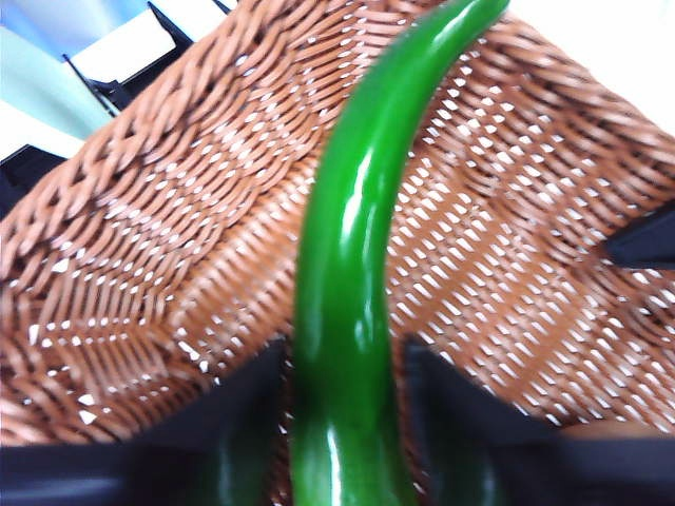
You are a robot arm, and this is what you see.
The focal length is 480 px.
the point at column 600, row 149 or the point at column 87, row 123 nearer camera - the point at column 600, row 149
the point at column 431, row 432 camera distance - 9.3cm
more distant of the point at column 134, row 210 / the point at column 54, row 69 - the point at column 54, row 69
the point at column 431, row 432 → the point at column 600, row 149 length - 15.6cm
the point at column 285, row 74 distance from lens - 20.0cm
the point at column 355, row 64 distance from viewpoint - 21.5cm
